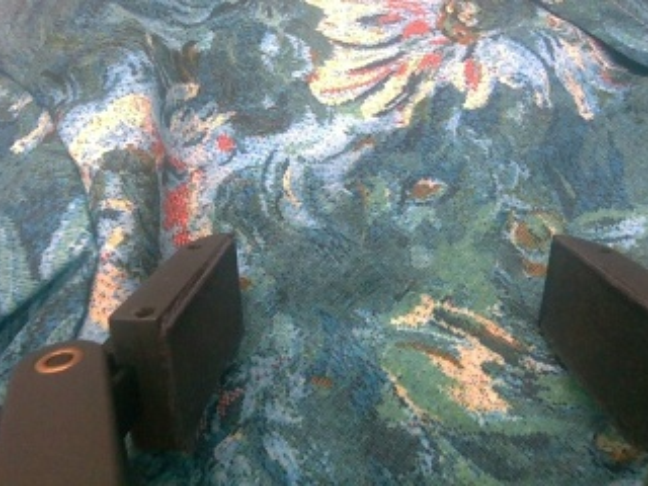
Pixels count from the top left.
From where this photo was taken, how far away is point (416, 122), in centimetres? Approximately 13.1 centimetres.
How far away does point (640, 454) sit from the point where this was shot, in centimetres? It's roughly 8.6 centimetres from the lens.
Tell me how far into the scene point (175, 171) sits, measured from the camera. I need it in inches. It's about 5.1 inches away.
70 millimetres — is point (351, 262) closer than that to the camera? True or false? false
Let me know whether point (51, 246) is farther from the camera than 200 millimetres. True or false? false
